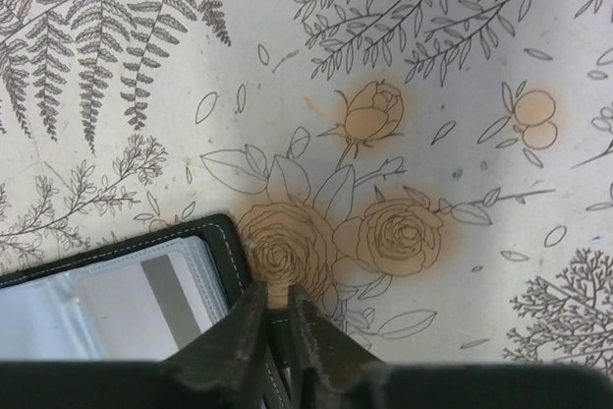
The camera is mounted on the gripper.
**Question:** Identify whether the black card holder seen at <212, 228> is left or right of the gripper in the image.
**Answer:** Left

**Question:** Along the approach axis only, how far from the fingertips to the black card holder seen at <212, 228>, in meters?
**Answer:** 0.018 m

